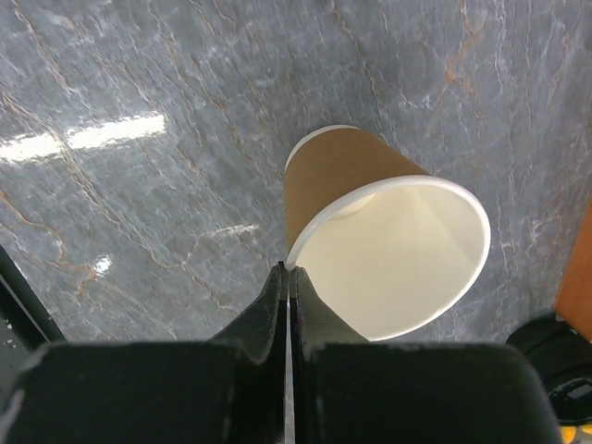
Q1. What distance separates the spot at x=529, y=92 from the camera? A rough figure will do.
A1. About 0.25 metres

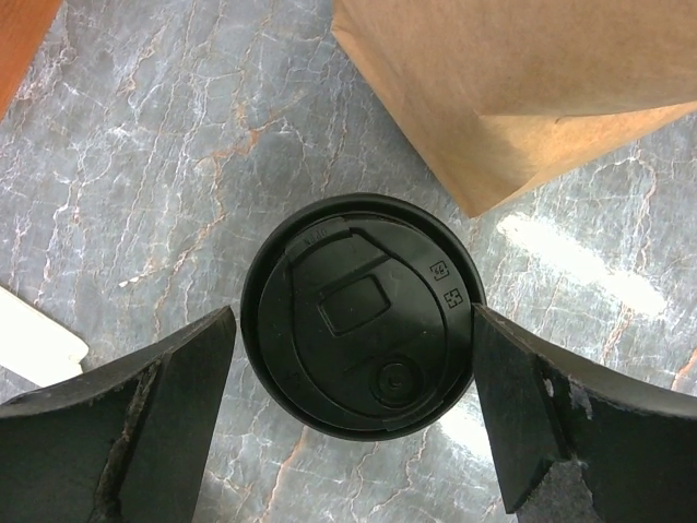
Q2. What distance separates the spot at x=72, y=146 from the camera? A rough figure will do.
A2. About 0.26 metres

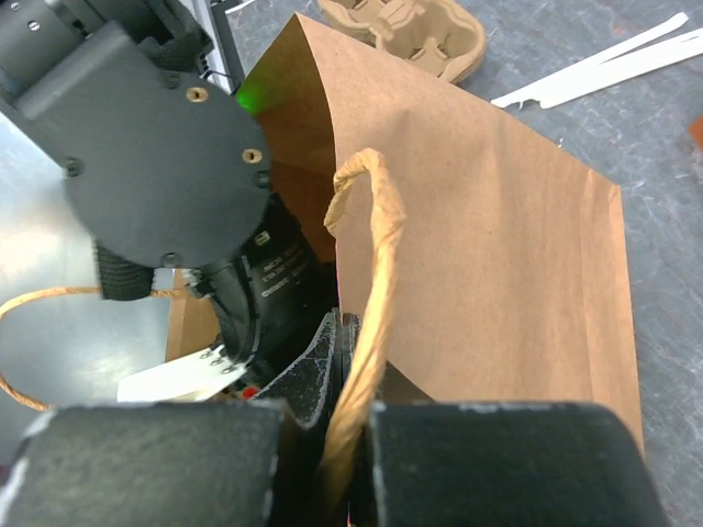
Q3. What distance separates the spot at x=254, y=38 from the camera? A rough figure will do.
A3. About 0.58 metres

